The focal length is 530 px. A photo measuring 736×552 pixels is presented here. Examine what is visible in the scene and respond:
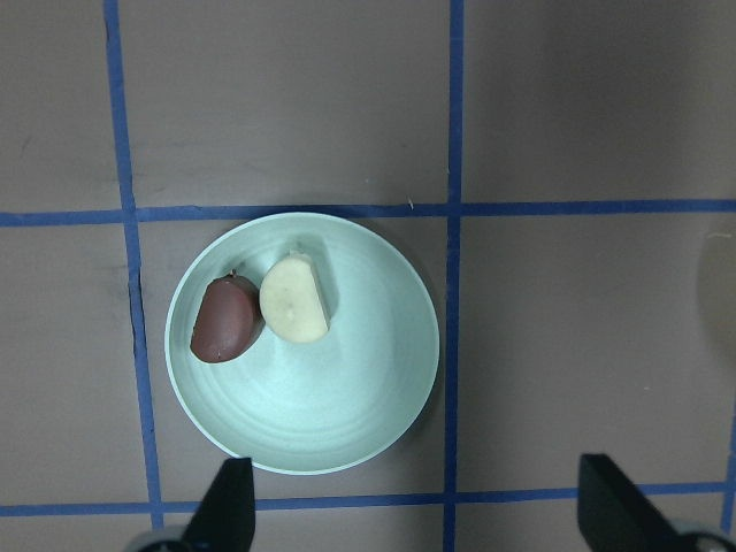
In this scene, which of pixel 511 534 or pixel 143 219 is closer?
pixel 143 219

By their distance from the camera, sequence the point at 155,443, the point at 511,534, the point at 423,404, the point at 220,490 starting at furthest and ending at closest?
the point at 511,534, the point at 155,443, the point at 423,404, the point at 220,490

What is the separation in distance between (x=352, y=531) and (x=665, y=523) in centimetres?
37.8

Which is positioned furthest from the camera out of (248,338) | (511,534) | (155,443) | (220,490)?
(511,534)

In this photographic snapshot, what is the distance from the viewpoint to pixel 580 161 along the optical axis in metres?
0.398

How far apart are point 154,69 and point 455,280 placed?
0.267 m

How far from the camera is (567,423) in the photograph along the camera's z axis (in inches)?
17.15

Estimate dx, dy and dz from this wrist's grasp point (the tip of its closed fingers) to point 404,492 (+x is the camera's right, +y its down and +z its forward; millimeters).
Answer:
(14, 122, 280)

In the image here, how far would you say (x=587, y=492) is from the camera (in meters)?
0.140

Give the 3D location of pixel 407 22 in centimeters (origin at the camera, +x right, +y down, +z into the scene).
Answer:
(2.5, -17.9, 37.6)

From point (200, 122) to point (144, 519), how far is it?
32.1 centimetres

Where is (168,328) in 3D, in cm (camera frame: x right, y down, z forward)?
(-14.6, 3.8, 38.1)

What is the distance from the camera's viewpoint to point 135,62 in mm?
374

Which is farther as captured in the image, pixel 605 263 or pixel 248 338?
pixel 605 263

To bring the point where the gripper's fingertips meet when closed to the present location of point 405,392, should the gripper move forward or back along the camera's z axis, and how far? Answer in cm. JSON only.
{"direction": "forward", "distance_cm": 24.9}

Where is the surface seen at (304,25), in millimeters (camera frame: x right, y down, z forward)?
(-48, -175, 374)

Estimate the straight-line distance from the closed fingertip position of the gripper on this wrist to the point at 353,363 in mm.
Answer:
257

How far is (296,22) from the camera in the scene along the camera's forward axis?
37.3 centimetres

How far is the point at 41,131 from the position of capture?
379 millimetres

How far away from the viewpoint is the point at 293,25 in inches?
14.72

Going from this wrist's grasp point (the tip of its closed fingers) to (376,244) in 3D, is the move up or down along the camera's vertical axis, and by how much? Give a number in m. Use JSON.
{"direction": "up", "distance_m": 0.081}

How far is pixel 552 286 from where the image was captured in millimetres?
414

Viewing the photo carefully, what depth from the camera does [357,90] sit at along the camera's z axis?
1.256ft

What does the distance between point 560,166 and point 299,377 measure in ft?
0.840

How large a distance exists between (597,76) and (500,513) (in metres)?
0.356

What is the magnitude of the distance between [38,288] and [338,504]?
28.9 centimetres
